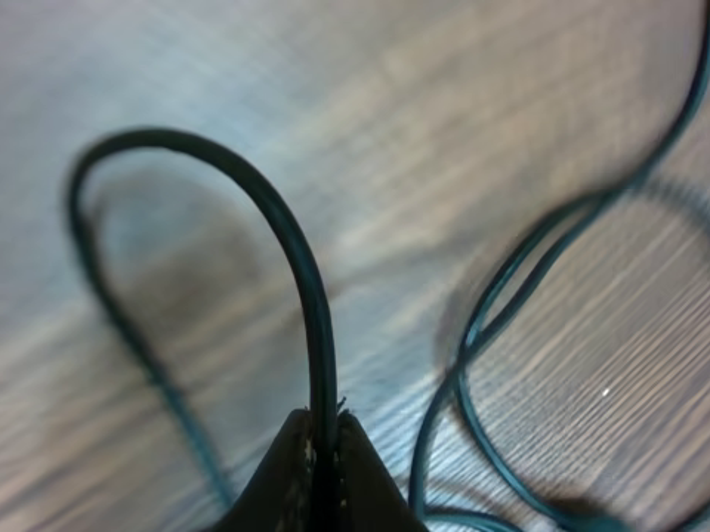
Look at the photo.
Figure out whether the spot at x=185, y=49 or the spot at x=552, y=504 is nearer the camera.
spot at x=185, y=49
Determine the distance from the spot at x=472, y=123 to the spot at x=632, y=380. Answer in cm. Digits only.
11.6
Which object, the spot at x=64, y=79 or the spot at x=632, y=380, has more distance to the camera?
spot at x=632, y=380
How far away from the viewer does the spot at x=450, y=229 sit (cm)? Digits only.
16.5
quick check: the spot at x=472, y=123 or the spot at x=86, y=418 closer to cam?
spot at x=86, y=418
